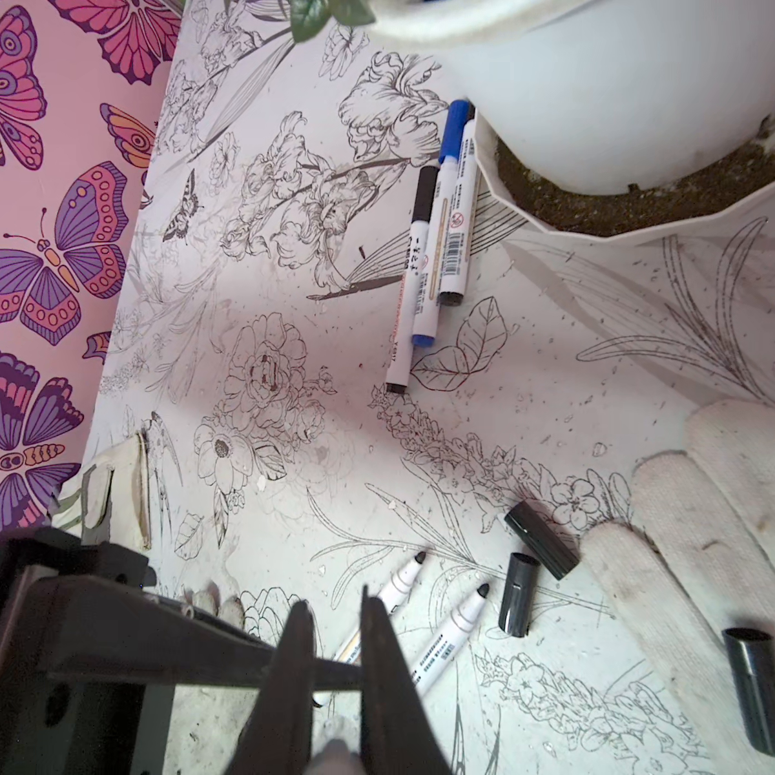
To be horizontally centred in the photo, the dark cap at (747, 644) would need to move left.
In this photo, the way the black cap at (558, 558) must go, left or right, to reach the dark cap at (747, 644) is right.
best vertical move in the frame to get closer to the dark cap at (747, 644): down
the way the plant pot at (652, 232) has to move sideways to be horizontally centred in the shot: left.
